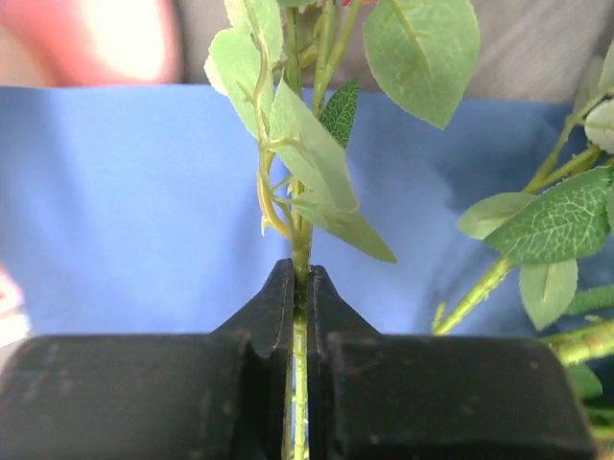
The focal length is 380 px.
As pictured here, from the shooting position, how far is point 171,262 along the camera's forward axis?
11.25 inches

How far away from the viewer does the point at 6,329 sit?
452 mm

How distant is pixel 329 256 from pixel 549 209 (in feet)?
0.401

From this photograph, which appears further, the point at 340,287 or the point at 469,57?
the point at 340,287

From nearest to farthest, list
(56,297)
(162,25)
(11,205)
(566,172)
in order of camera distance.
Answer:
(566,172)
(162,25)
(11,205)
(56,297)

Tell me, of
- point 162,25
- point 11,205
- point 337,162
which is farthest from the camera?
point 11,205

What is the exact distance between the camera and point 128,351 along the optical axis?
0.033 m

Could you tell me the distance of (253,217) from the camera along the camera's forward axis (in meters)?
0.240

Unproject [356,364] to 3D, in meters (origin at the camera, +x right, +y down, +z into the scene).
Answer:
(0.005, 0.014, 0.039)

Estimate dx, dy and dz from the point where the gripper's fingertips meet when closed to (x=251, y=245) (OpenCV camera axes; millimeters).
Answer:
(-34, -7, 97)

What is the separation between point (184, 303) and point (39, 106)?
0.538 feet

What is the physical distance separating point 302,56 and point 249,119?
0.091 ft

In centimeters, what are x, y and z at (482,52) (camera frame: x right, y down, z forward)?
(7.1, -7.3, 15.3)

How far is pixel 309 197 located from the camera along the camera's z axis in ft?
0.376

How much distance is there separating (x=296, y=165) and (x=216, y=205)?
0.152m

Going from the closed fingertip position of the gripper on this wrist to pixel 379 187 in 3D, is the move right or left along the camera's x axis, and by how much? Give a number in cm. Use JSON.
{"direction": "right", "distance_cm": 3.8}

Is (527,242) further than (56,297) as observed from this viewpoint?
No

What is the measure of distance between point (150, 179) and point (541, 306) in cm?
22.0

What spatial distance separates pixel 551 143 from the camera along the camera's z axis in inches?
5.80

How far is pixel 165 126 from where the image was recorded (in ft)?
0.718

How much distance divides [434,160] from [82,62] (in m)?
0.234

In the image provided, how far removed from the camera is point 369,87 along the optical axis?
0.182m

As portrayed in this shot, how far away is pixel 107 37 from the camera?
23.0 cm

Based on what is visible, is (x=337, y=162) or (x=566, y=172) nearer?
(x=337, y=162)

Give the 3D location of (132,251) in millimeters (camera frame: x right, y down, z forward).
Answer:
(-129, 16, 276)

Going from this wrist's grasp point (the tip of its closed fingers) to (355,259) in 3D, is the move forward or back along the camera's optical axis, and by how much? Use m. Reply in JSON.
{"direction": "forward", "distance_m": 0.056}

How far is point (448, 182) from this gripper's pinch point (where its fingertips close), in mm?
80
